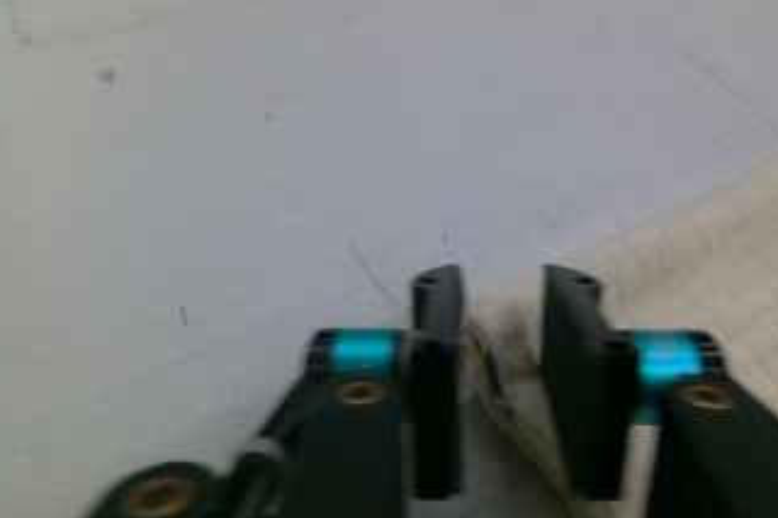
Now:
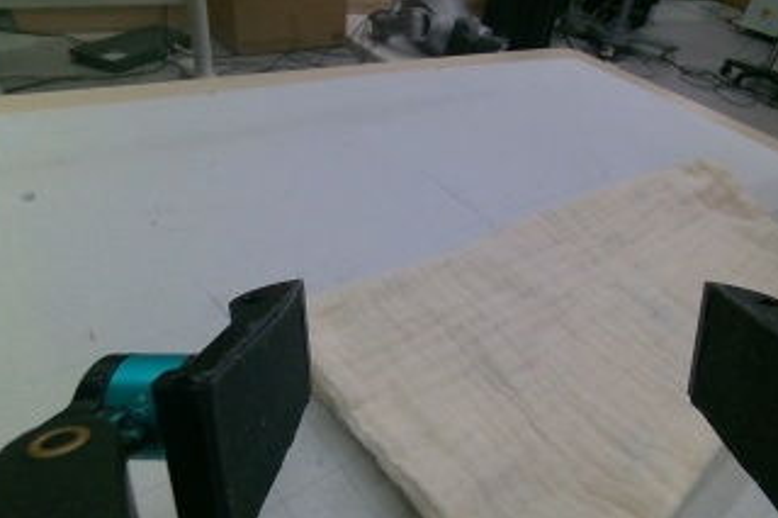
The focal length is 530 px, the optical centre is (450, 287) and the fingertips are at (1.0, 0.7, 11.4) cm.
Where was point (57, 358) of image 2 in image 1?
[136, 355]
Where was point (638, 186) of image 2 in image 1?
out of view
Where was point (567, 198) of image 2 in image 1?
out of view
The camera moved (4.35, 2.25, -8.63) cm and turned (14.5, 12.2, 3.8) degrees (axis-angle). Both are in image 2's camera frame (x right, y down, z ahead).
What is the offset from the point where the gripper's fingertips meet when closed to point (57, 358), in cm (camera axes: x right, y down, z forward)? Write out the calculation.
Match in image 1: (136, 355)
Lens distortion: small
Corrected for the turn = (136, 355) rotated by (-14.5, -12.2, -3.8) degrees = (-67, 558)
Shift in y = 558 − 358 = 200 px
Pixels from centre = 558 − 287 = 271 px
Depth = (focal length × move down − pixels from centre × move ahead) / shift = (530 × 2.25 − 271 × (-8.63)) / 200 = (1192.5 − (-2338.73)) / 200 = 3531.23 / 200 = 17.7 cm
Right of the camera ≈ -13.3 cm
Down from the camera ≈ 2.4 cm
From the fingertips = (right, down, depth) − fingertips = (-13.3, 2.4, 17.7) − (1.0, 0.7, 11.4) = (-14.3, 1.7, 6.3) cm
Between the fingers? no
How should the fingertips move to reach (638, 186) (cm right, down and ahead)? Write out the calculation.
Match in image 1: out of view, so can't triangulate
Depth ≈ 33.2 cm
Right of the camera = (x − centre x) × depth / focal length = (638 − 450) × 33.2 / 530 = 11.8 cm
Down from the camera = (y − centre y) × depth / focal length = (186 − 287) × 33.2 / 530 = -6.3 cm
From the fingertips = (right, down, depth) − fingertips = (11.8, -6.3, 33.2) − (1.0, 0.7, 11.4) = (10.8, -7.0, 21.8) cm
Between the fingers? no
